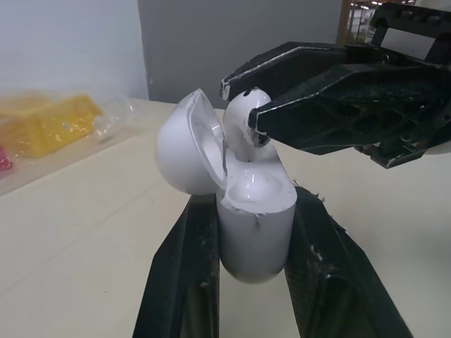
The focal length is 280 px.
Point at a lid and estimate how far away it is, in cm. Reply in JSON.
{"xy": [192, 144], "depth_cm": 6.4}
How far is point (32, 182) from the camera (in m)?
0.372
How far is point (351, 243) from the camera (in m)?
0.063
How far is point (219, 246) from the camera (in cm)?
7.1
